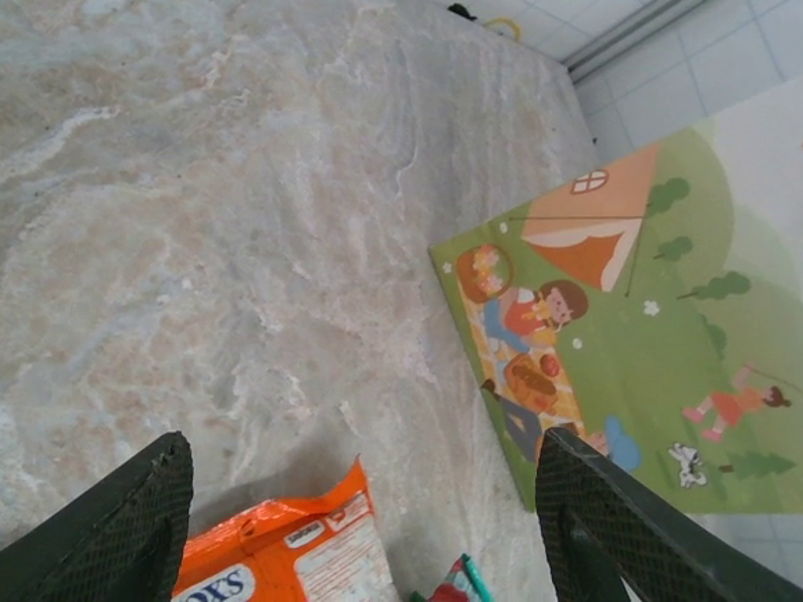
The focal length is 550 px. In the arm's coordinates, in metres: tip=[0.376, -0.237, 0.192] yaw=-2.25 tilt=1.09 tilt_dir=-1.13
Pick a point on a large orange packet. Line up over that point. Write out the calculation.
Large orange packet: at (314, 549)
Spot straight below the gripper: (81, 500)
Offset right in the image ≈ 0.103 m
Offset up in the image ≈ -0.020 m
Image right, in the arm's axes = (cos(yaw), sin(yaw)) = (cos(-2.25), sin(-2.25)) = (-0.628, -0.778)
Image up, in the arm's axes = (-sin(yaw), cos(yaw)) = (0.778, -0.628)
Move = offset right × image right + offset up × image up = 0.103 × (-0.628, -0.778) + (-0.020) × (0.778, -0.628) = (-0.080, -0.068) m
New position = tip + move = (0.376, -0.237) + (-0.080, -0.068) = (0.296, -0.305) m
Distance to move = √((-0.080)² + (-0.068)²) = 0.105 m
Lined up before the move (within 0.02 m)? 0.105 ≥ 0.02, so no
